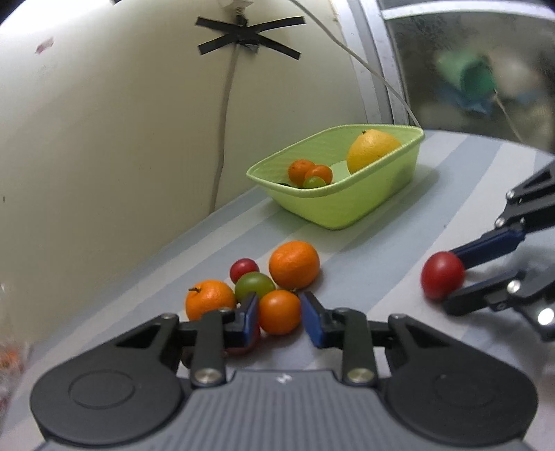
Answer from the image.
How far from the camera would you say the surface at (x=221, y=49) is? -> 333 millimeters.
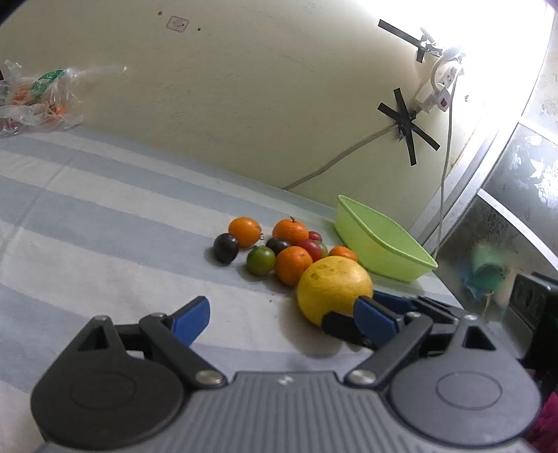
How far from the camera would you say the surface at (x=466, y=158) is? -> 595 millimeters.
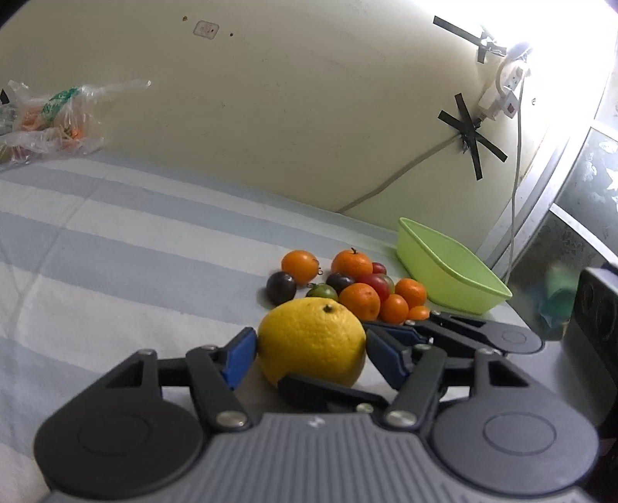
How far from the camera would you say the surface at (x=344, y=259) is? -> 285 millimeters.
